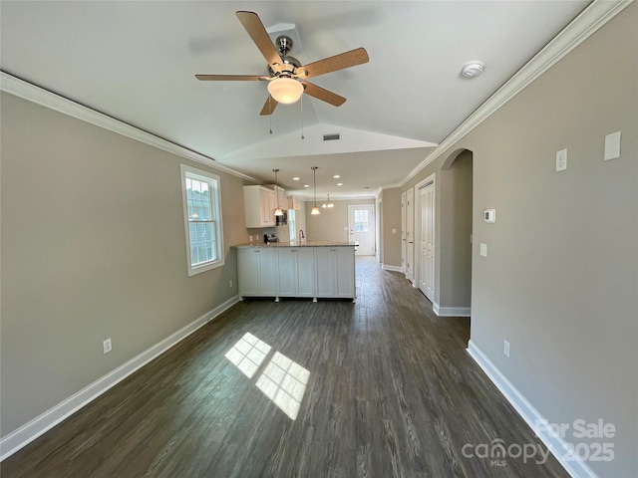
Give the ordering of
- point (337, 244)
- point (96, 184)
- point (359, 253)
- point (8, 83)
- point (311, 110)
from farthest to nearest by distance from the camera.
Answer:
point (359, 253)
point (337, 244)
point (311, 110)
point (96, 184)
point (8, 83)

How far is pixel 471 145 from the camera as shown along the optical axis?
8.44 feet

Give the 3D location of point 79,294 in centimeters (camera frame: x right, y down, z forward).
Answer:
(-203, 47, 203)

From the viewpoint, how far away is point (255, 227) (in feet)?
17.0

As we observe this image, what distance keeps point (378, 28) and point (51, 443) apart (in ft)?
11.9

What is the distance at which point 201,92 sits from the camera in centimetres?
231

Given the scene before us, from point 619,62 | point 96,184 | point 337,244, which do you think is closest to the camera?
point 619,62

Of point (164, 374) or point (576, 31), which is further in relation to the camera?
point (164, 374)

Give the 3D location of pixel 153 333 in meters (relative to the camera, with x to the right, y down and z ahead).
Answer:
(-1.90, 1.08, 2.73)

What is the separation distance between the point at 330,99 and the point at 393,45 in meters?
0.56

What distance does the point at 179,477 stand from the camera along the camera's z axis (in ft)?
4.63

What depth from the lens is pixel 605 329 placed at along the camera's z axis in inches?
47.8

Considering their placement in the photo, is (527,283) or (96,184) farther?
(96,184)

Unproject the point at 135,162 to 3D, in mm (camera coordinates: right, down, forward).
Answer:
(-1955, -811, 2545)

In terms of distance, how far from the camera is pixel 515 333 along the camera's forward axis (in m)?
1.92

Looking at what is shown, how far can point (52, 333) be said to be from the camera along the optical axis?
6.05ft

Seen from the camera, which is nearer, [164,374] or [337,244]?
[164,374]

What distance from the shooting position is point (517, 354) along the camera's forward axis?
74.6 inches

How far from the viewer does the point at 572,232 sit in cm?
139

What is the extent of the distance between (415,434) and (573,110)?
2260 mm

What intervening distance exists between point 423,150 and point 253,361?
3577 mm

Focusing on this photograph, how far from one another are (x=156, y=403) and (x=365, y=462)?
1.74 metres

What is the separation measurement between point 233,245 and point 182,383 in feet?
8.53
